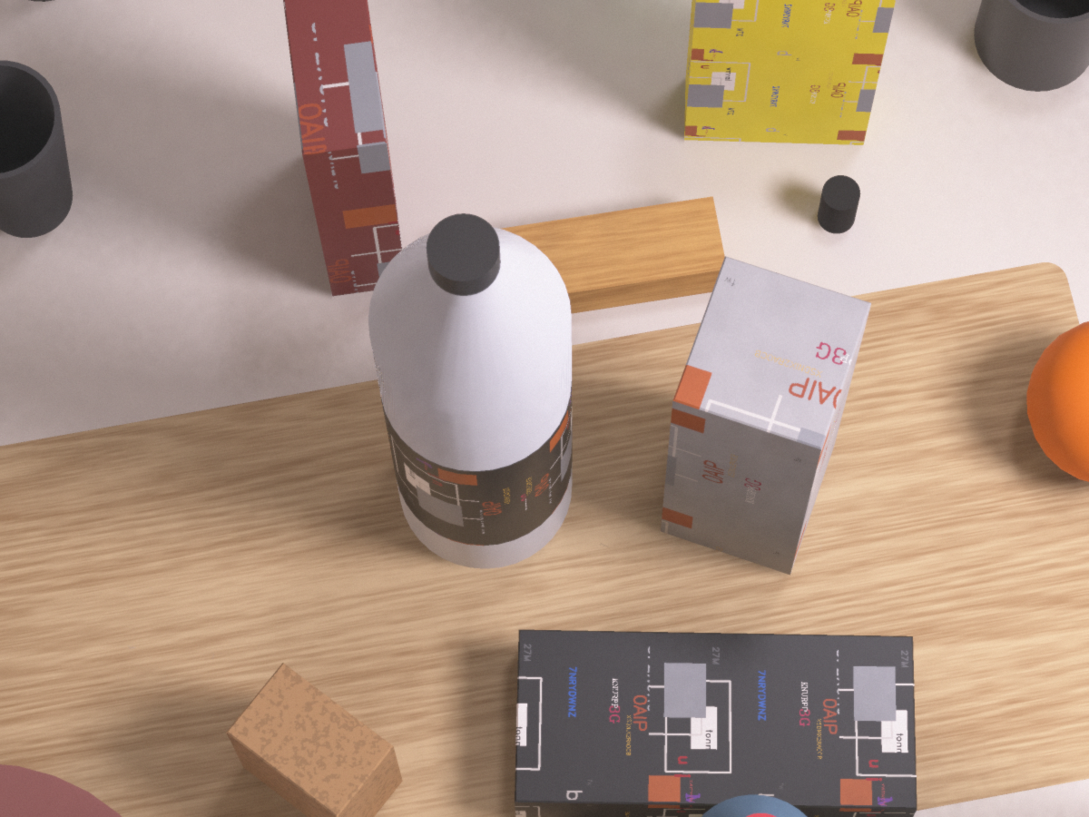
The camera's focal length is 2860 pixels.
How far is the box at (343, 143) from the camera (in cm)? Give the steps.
True span ≈ 4.0 cm
Opposite edges: (301, 149), (387, 137)
Span in the image = √((387 − 301)² + (149 − 137)²) = 87 px
Distance from the camera = focal length × true span / span in the image = 2860 × 4.0 / 87 = 131.5 cm
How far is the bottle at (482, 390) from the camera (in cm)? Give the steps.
True span ≈ 8.7 cm
Opposite edges: (381, 391), (571, 390)
Span in the image = √((571 − 381)² + (391 − 390)²) = 190 px
Distance from the camera = focal length × true span / span in the image = 2860 × 8.7 / 190 = 131.0 cm
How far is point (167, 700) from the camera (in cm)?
142.2
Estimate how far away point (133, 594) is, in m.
1.441
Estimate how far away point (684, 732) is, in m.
1.377
